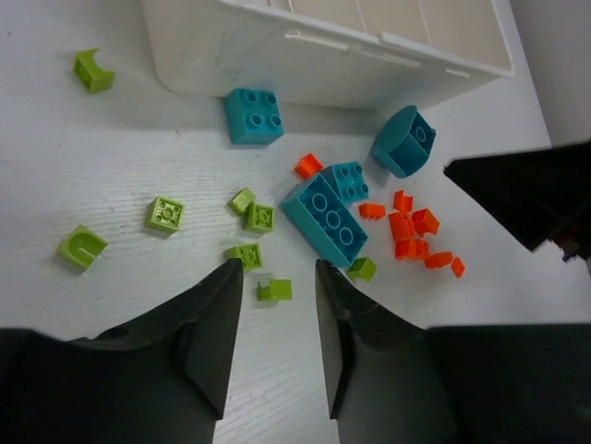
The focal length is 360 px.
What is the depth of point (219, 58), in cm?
19.8
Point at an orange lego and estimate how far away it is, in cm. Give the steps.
Pixel: (308, 166)
Edges: (299, 175), (317, 159)
Apparent size = √((317 - 299)² + (175 - 159)²) = 24 px
Physical size ≈ 1.9 cm
Depth = focal length × physical size / apparent size = 360 × 1.9 / 24 = 28.5 cm
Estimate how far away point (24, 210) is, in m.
0.171
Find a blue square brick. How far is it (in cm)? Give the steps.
Pixel: (253, 116)
Edges: (248, 89), (258, 144)
Apparent size = √((258 - 248)² + (144 - 89)²) = 56 px
Physical size ≈ 3.6 cm
Depth = focal length × physical size / apparent size = 360 × 3.6 / 56 = 23.1 cm
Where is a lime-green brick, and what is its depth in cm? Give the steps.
Pixel: (83, 245)
Edges: (71, 262), (92, 231)
Apparent size = √((92 - 71)² + (262 - 231)²) = 37 px
Physical size ≈ 1.7 cm
Depth = focal length × physical size / apparent size = 360 × 1.7 / 37 = 16.5 cm
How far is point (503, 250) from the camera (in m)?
0.449
